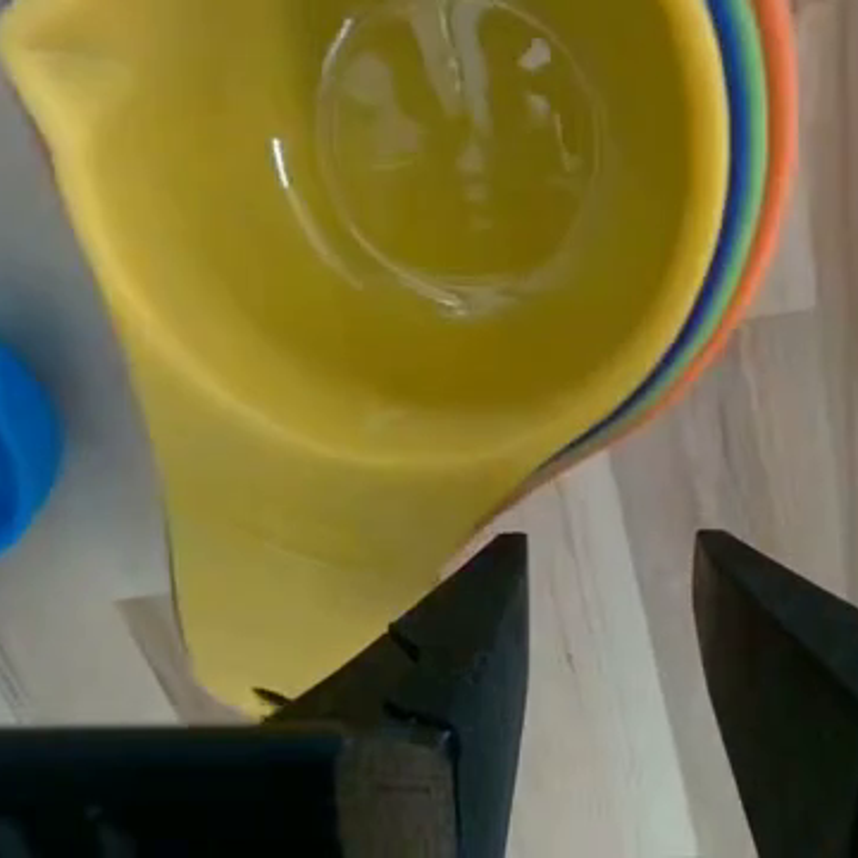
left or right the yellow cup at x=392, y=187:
Left.
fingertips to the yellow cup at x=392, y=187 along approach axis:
4 cm.
